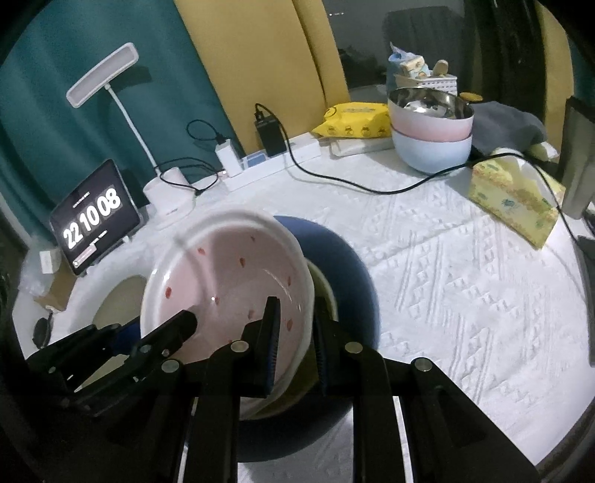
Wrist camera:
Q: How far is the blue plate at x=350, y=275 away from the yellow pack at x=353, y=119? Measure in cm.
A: 31.1
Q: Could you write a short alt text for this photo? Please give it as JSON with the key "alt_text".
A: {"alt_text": "A black robotic gripper above dishes on a white-covered table, with a lamp, a digital clock display and curtains behind"}
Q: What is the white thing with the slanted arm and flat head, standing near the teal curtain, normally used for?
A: It is a desk lamp, used to light up the area around it.
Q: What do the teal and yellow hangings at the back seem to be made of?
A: Fabric
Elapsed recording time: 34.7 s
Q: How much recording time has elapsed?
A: 34.7 s
